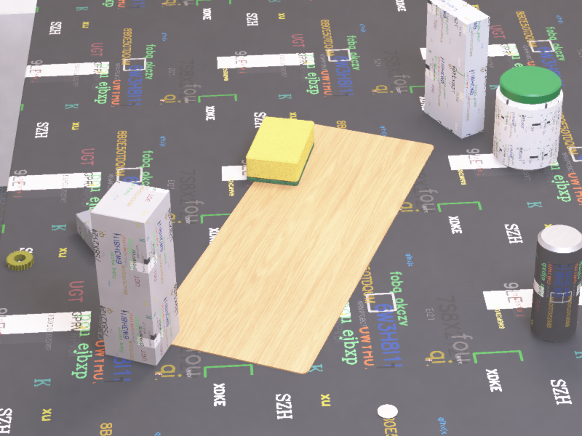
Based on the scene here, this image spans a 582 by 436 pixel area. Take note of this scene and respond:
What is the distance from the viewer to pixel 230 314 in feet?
6.33

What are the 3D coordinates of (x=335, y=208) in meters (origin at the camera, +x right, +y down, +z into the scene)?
(0.058, -0.013, 2.111)

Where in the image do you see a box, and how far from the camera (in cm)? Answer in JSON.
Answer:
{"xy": [456, 65], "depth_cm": 220.1}

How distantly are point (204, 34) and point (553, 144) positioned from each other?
627 millimetres

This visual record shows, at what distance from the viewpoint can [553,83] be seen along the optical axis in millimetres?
2133

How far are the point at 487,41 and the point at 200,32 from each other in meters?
0.53

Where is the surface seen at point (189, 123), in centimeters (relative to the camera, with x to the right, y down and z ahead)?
(-14.3, -13.4, 229.8)

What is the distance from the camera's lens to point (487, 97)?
2343mm

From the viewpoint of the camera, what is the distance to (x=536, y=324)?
73.73 inches

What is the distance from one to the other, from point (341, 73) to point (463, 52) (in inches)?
11.05

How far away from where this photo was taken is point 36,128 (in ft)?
7.52

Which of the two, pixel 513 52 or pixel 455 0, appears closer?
pixel 455 0

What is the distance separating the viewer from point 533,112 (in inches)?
83.47

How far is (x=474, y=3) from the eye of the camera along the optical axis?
2585mm

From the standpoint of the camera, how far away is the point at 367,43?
8.142 feet

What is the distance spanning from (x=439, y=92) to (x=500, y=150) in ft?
0.46

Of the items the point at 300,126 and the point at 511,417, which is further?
the point at 300,126

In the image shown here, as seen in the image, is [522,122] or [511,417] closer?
[511,417]
